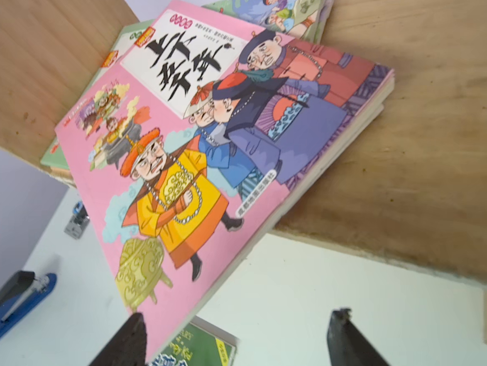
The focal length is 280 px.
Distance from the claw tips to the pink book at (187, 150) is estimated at 100 mm.
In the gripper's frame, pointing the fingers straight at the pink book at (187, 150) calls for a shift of 29 mm to the left and 22 mm up.
